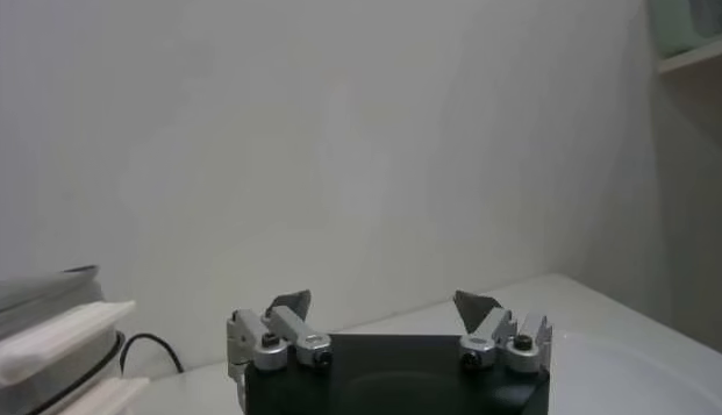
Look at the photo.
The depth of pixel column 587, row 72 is 56 cm.
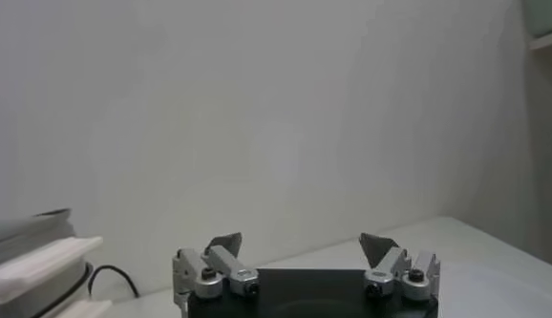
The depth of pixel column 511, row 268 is 38 cm.
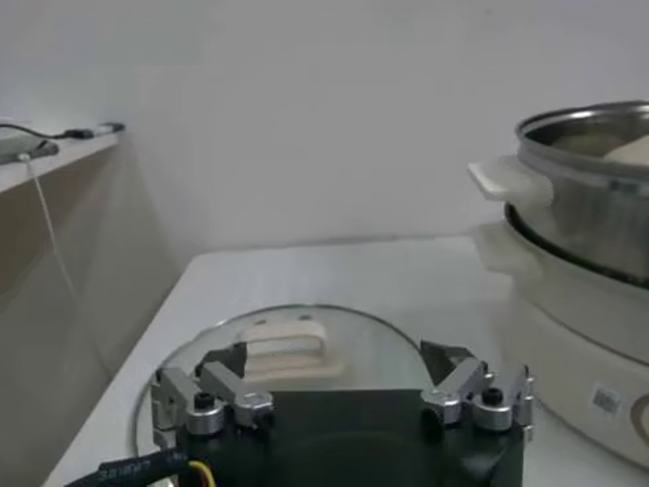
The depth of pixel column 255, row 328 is 40 cm.
